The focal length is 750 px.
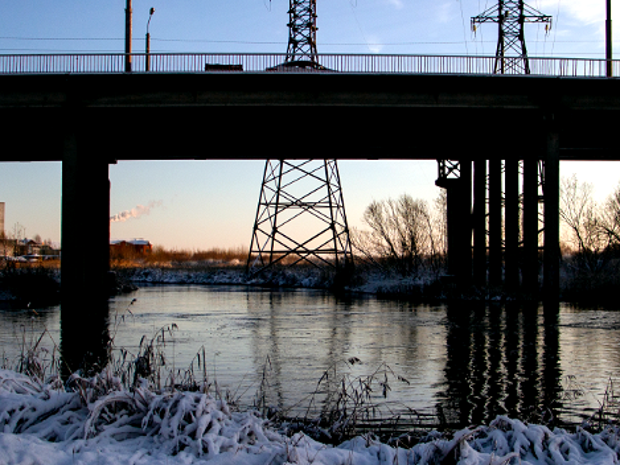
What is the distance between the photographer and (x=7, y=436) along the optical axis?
6.85 meters

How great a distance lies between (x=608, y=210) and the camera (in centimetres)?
6901

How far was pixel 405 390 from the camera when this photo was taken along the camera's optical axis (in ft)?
41.5

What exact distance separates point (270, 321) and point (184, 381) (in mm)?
16455

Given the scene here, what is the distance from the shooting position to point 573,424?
395 inches

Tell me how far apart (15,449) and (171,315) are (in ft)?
77.5

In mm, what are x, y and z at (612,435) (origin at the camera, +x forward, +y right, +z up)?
(7671, 3055, -2047)

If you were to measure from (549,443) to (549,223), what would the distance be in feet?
83.2

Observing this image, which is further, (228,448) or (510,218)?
(510,218)

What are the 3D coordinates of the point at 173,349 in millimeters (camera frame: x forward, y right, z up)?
(17710, -3201, -2746)

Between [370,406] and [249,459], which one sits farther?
[370,406]

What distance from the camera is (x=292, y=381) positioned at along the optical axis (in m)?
13.5

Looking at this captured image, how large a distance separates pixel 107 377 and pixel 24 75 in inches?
925

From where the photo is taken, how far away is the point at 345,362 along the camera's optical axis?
1587 centimetres

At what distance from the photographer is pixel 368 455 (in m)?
7.07

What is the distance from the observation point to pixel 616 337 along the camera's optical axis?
21.0 metres

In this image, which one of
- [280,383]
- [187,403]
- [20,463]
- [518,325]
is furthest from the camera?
[518,325]

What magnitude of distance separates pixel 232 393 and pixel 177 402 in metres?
4.14

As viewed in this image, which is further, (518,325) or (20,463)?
(518,325)

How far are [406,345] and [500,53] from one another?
2255cm

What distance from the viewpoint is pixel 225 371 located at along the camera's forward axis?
47.3 feet

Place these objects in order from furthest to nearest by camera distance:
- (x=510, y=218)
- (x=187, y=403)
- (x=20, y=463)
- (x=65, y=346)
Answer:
(x=510, y=218), (x=65, y=346), (x=187, y=403), (x=20, y=463)

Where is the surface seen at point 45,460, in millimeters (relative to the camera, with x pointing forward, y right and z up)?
(6469, -2264, -1951)
